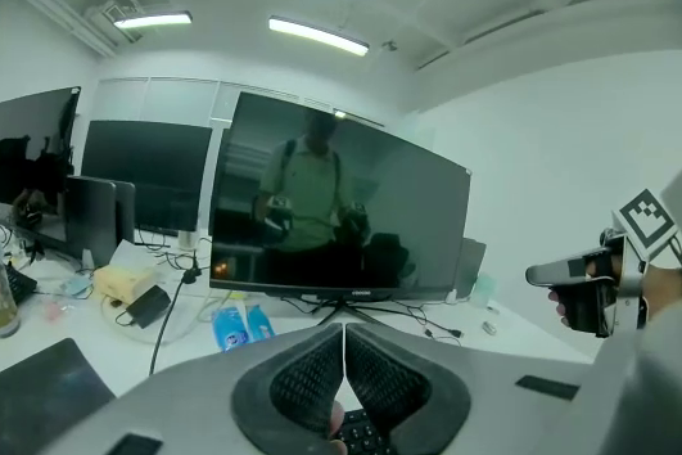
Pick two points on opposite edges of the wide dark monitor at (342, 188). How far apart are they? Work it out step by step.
True span ≈ 36.1 cm
Edge pixels: (330, 296), (350, 120)
Span in the image = √((350 - 330)² + (296 - 120)²) = 177 px
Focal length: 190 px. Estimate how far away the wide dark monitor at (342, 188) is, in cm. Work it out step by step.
Depth = focal length · true span / span in the image = 190 · 36.1 / 177 = 38.8 cm
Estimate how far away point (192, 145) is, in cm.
53.1
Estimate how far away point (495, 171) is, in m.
1.417
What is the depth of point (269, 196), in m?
0.326
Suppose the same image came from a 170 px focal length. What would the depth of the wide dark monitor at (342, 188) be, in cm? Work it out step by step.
Depth = focal length · true span / span in the image = 170 · 36.1 / 177 = 34.7 cm
